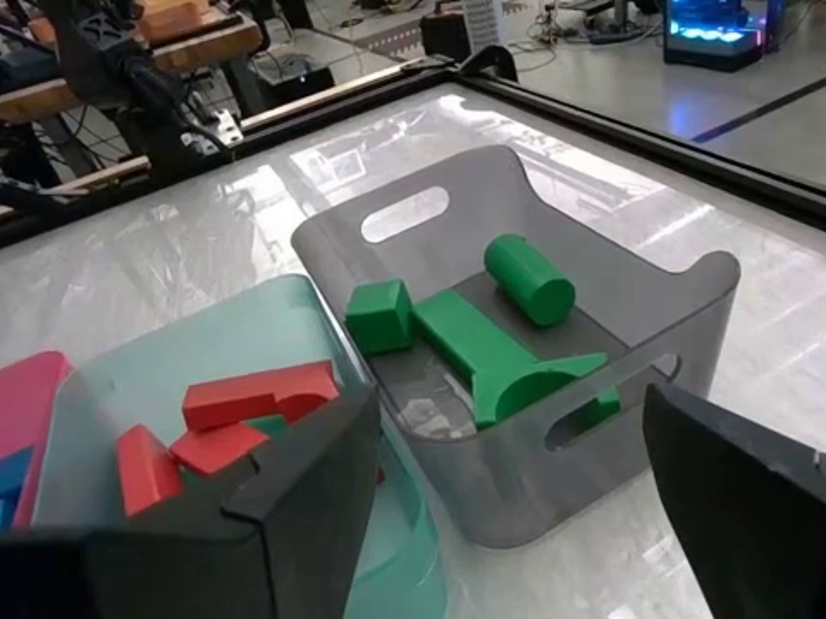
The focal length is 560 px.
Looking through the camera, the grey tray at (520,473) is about 19 centimeters away.
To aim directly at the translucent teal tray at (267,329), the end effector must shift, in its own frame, down.
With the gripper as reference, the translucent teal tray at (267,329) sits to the left.
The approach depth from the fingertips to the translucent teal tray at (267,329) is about 18 centimeters.
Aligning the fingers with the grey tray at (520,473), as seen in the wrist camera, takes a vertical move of 6 centimeters down.
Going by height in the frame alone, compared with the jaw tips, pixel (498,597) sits lower.
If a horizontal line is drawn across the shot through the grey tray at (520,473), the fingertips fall above it.
